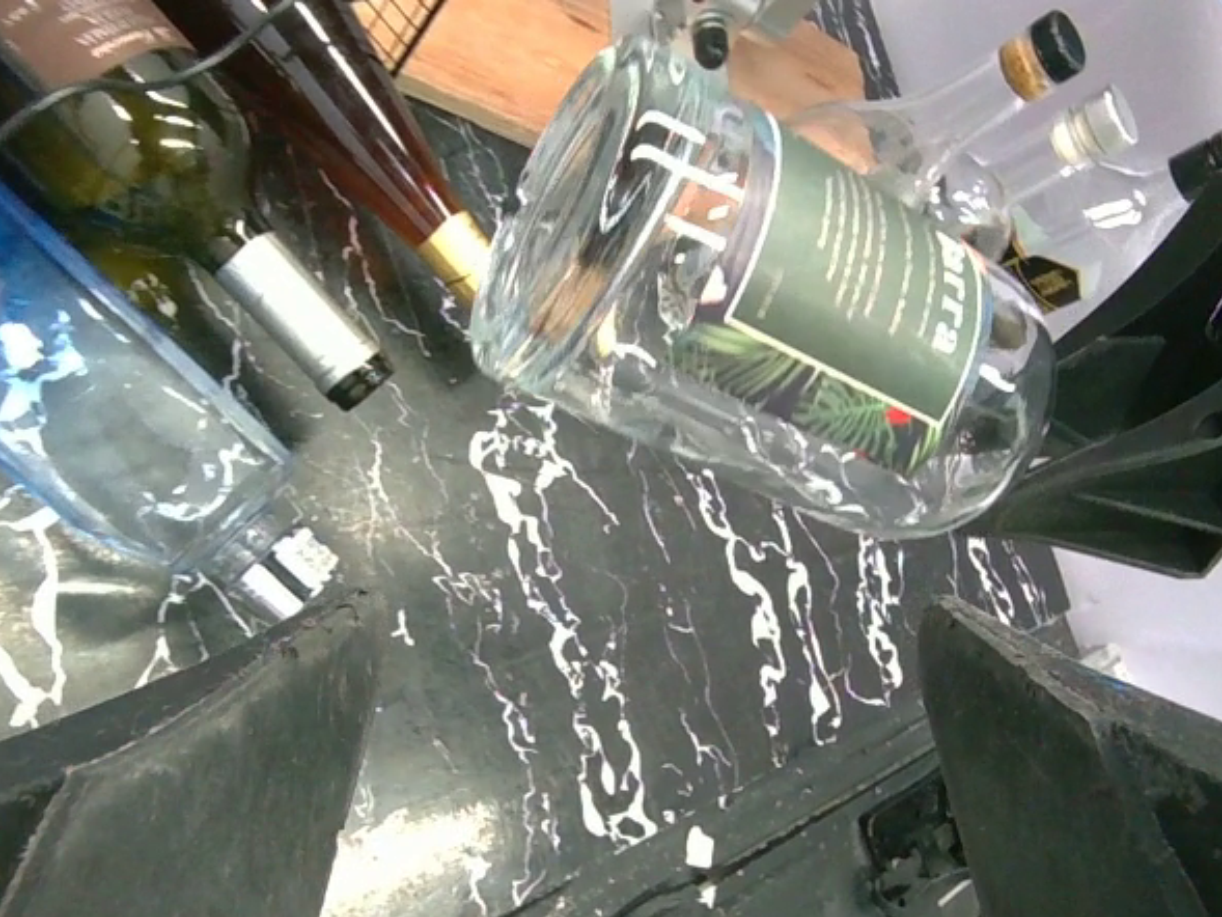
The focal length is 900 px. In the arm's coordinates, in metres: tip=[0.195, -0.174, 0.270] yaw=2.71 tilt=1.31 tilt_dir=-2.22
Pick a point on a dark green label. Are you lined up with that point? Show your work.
Dark green label: at (841, 332)
Where the gripper would land if lowered straight down: (216, 735)
Offset right in the picture ≈ 0.060 m
Offset up in the picture ≈ 0.078 m
Picture right, in the arm's axes = (cos(yaw), sin(yaw)) = (cos(2.71), sin(2.71)) = (-0.908, 0.418)
Picture up, in the arm's axes = (-sin(yaw), cos(yaw)) = (-0.418, -0.908)
Move = offset right × picture right + offset up × picture up = 0.060 × (-0.908, 0.418) + 0.078 × (-0.418, -0.908) = (-0.087, -0.046) m
New position = tip + move = (0.195, -0.174) + (-0.087, -0.046) = (0.108, -0.220) m
Length of the move = √((-0.087)² + (-0.046)²) = 0.098 m
Lined up (within 0.02 m)? 0.098 ≥ 0.02, so no
